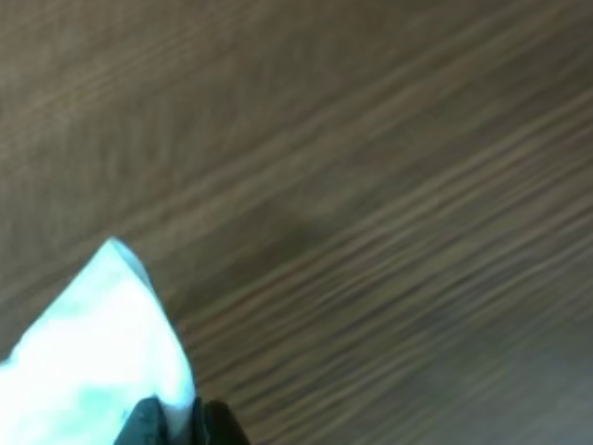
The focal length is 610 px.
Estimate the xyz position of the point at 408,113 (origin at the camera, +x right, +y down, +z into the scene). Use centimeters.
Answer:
(2.8, -2.8, 16.0)

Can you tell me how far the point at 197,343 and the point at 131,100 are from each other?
6.6 centimetres

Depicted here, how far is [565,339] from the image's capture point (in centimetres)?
14.7

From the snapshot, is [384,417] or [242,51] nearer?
[384,417]

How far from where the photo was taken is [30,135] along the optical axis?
151mm

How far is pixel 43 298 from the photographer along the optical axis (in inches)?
5.51

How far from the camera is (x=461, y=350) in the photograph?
5.70 inches

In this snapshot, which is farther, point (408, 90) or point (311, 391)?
point (408, 90)

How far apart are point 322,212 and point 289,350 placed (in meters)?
0.034

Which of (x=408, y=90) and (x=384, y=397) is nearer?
(x=384, y=397)

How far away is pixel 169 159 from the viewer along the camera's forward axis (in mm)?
152

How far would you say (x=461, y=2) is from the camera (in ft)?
0.560

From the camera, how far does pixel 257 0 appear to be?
16.7cm

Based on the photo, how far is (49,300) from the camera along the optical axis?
0.459 ft

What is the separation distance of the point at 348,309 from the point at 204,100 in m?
0.064

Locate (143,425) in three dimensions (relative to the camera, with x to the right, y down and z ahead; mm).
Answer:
(-20, 27, 79)

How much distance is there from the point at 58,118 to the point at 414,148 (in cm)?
9.2

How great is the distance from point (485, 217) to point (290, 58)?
6.3 centimetres

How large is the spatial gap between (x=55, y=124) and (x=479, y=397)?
122mm

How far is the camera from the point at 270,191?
15.2 centimetres

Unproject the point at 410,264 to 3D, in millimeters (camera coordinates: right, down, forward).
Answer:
(26, 10, 149)
